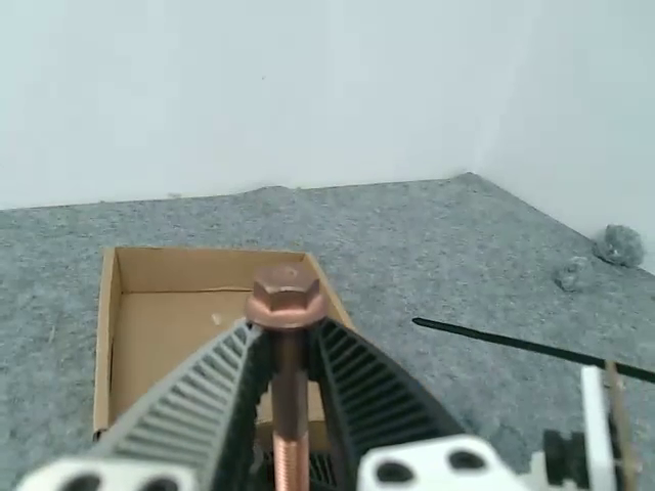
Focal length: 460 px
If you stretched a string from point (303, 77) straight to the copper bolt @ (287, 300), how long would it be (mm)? approx. 449 mm
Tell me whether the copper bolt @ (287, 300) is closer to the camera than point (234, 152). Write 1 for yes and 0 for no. 1
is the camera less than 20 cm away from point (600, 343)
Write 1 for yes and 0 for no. 0
